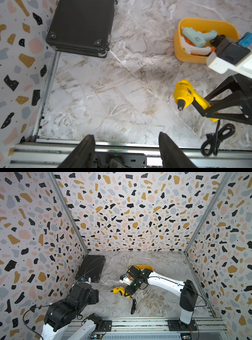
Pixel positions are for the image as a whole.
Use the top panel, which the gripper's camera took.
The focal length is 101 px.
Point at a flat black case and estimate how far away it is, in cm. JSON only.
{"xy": [81, 18], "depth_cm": 36.7}
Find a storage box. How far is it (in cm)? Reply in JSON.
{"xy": [203, 21], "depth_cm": 40.3}
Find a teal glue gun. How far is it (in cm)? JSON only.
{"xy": [198, 36], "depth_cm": 39.0}
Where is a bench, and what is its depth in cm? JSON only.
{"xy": [109, 89], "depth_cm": 37.6}
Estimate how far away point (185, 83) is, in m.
0.23
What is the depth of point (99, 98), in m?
0.37
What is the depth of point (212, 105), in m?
0.21
